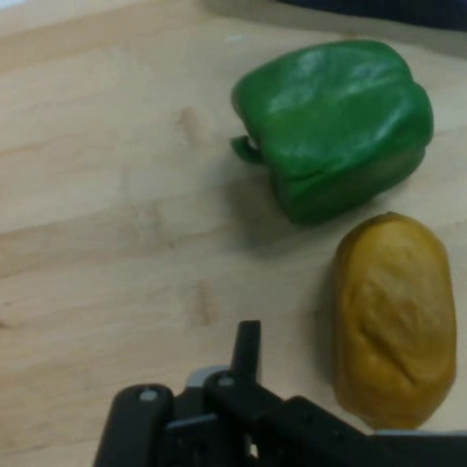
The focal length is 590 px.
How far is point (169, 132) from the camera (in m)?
0.32
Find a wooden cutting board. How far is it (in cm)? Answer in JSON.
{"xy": [95, 196], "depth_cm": 31.8}
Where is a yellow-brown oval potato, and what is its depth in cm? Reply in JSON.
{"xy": [396, 310], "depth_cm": 23.1}
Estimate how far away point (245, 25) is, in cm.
33.5
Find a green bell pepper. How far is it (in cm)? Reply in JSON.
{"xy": [334, 122], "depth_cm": 24.9}
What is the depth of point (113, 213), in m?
0.32
